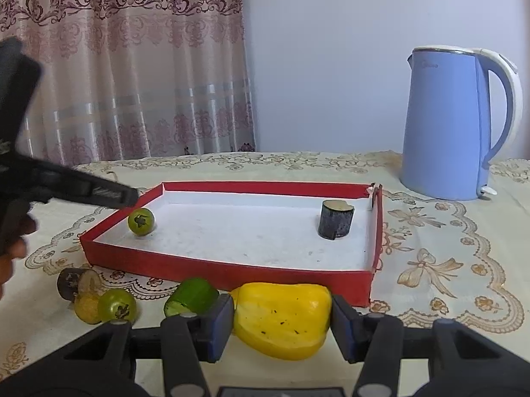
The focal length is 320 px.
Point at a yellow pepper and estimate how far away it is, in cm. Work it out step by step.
Position in the image: (282, 321)
Edges: (279, 358), (281, 284)
Apparent span = √((281 − 279)² + (358 − 284)²) = 74 px
Physical span ≈ 3.2 cm
Distance from the camera = focal length × physical span / apparent span = 320 × 3.2 / 74 = 13.8 cm
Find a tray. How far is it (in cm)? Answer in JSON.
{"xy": [232, 234], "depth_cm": 36.9}
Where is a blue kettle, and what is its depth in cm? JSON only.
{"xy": [449, 151], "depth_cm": 41.2}
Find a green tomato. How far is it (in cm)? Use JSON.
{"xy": [141, 221], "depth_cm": 36.5}
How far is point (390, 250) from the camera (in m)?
0.316
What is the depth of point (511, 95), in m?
0.324
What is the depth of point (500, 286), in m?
0.245
